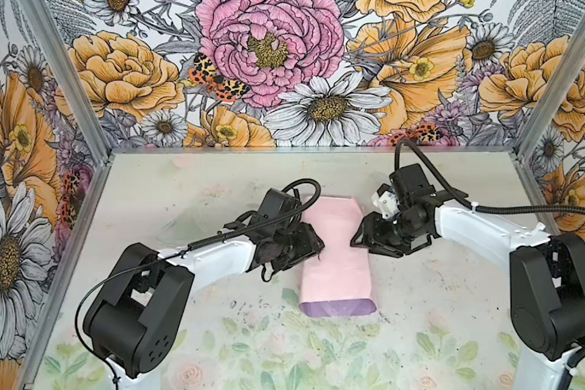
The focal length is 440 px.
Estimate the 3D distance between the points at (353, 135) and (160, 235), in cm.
59.3
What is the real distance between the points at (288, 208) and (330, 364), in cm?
32.6
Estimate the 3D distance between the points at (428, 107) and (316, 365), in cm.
72.7
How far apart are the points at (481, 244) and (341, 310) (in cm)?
39.3
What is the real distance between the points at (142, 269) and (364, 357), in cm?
51.2
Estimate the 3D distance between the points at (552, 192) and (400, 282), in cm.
51.6
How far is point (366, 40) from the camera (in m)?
1.03
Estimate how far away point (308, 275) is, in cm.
90.9
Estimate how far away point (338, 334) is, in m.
0.90
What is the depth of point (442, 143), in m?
1.29
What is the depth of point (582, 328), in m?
0.52
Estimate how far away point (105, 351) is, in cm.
52.0
